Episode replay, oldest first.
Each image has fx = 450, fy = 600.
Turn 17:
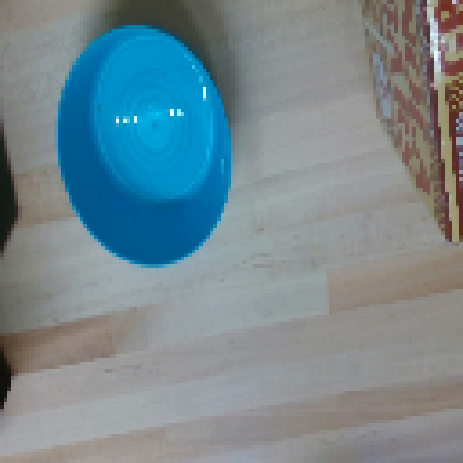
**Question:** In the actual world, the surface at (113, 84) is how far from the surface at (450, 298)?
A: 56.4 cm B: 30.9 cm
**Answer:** B

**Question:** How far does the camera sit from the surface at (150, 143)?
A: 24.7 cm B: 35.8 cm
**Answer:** B

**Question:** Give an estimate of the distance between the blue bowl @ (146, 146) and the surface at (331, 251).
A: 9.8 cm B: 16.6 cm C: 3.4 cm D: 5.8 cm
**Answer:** B

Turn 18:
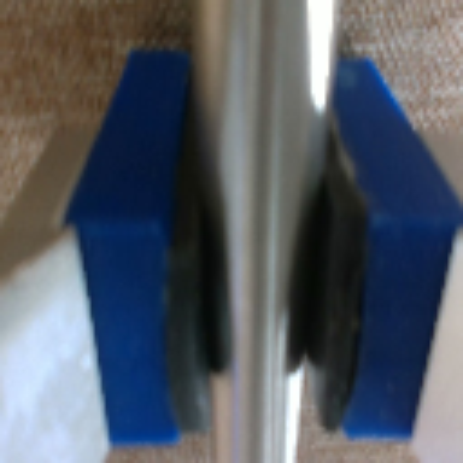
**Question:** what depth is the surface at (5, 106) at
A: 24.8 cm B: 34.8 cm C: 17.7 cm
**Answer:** C

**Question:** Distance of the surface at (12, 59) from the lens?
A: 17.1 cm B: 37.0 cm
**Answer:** A

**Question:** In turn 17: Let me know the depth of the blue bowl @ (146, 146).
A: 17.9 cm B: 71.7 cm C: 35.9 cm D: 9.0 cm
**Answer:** C

